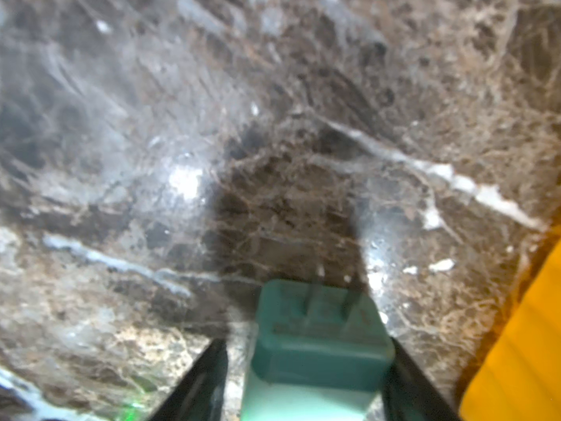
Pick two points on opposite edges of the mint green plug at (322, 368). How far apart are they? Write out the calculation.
Actual size ≈ 4.0 cm
Endpoints: (252, 357), (383, 379)
Apparent size = sqrt((383 - 252)^2 + (379 - 357)^2) = 133 px
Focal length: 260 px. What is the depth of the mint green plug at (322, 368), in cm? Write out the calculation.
Depth = focal length * actual size / apparent size = 260 * 4.0 / 133 = 7.8 cm
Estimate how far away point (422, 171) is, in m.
0.08
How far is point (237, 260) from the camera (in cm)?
8.9
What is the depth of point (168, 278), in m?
0.09
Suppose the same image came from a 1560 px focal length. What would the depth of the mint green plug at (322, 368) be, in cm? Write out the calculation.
Depth = focal length * actual size / apparent size = 1560 * 4.0 / 133 = 46.9 cm
